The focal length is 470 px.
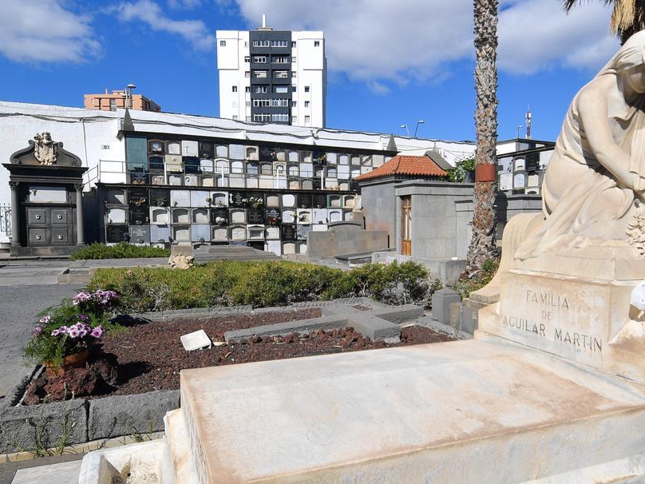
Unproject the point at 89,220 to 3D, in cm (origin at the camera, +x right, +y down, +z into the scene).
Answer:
(-1100, -106, 2369)

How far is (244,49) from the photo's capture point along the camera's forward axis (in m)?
54.3

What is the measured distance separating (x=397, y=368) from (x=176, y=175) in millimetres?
23130

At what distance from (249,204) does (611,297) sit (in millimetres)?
22616

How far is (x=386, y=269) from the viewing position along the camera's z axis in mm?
9190

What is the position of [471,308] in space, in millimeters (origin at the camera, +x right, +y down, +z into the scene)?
(2054, 918, 6364)

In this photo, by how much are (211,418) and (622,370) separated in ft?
6.80

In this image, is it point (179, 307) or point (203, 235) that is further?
point (203, 235)

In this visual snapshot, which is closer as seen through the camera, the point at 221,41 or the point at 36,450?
the point at 36,450

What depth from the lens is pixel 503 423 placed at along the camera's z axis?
2.00 m

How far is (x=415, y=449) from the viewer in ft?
5.96

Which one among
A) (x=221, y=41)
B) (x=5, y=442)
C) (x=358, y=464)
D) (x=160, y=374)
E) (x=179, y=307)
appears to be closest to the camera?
(x=358, y=464)

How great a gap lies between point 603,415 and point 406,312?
543 centimetres

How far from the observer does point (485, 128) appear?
357 inches

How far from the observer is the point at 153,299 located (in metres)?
8.63

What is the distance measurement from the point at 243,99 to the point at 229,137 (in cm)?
2998

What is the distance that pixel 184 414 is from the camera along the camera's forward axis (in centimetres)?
262

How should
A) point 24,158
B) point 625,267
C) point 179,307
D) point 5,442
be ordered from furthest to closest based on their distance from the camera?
point 24,158 → point 179,307 → point 5,442 → point 625,267

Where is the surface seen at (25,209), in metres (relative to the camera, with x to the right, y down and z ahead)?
(-12.38, -1.37, 21.16)

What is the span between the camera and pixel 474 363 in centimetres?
270

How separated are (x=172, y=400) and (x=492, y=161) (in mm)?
7327

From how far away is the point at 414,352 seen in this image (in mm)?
3019

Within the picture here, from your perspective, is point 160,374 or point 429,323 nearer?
point 160,374
